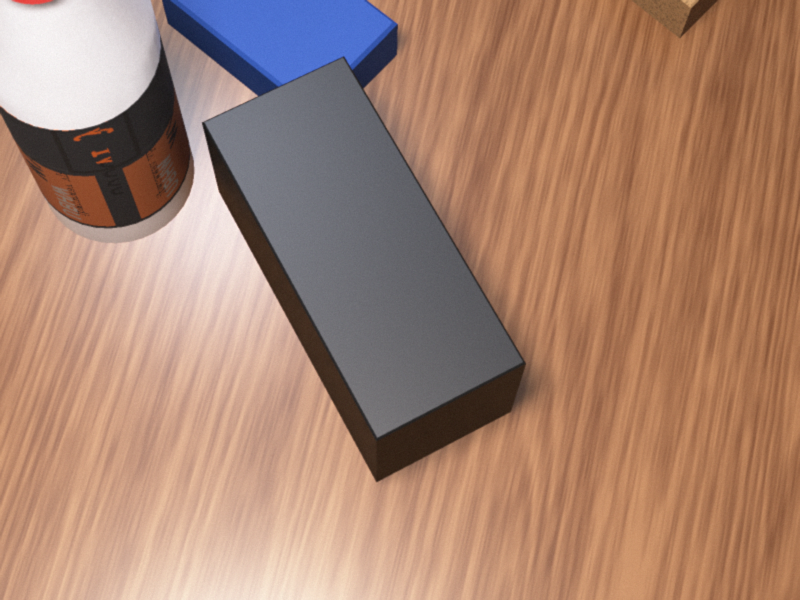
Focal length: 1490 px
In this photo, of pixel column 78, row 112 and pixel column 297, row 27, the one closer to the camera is pixel column 78, row 112.
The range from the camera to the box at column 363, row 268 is 505 mm.
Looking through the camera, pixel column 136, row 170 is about 522 mm away.
